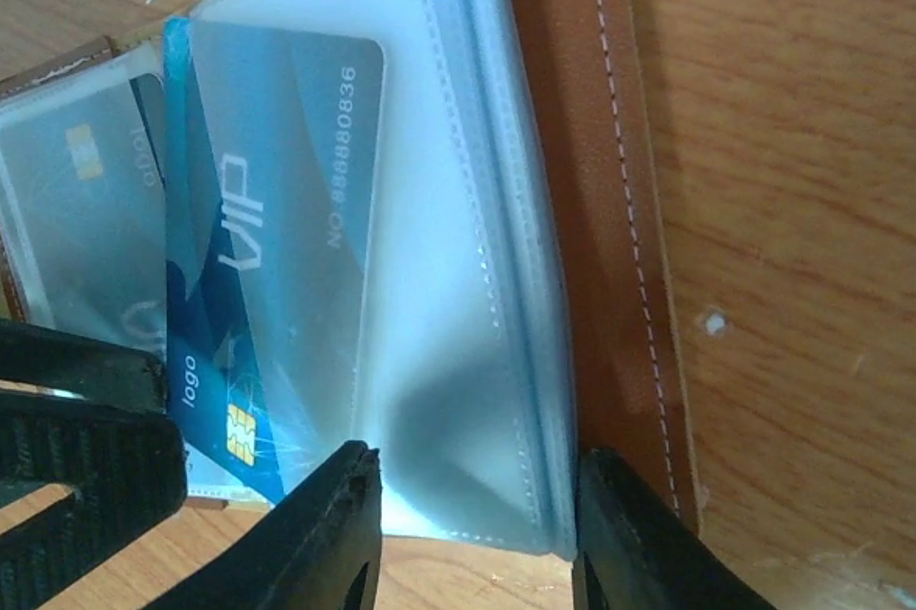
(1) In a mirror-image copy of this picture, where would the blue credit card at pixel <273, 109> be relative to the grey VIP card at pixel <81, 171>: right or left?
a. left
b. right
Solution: a
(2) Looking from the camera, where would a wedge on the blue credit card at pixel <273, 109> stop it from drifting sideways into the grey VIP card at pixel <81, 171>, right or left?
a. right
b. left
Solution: b
